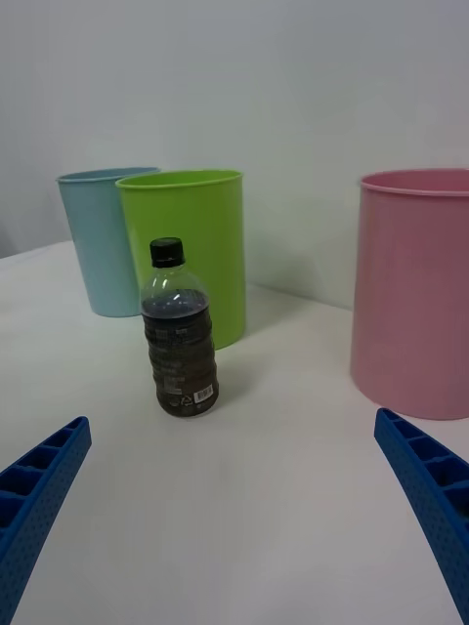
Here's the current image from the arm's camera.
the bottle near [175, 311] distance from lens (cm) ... 35.6
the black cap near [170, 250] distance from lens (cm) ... 34.6
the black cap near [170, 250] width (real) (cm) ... 2.9
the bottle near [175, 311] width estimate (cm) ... 6.4
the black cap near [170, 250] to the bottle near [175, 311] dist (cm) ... 5.5
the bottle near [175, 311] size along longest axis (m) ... 0.185
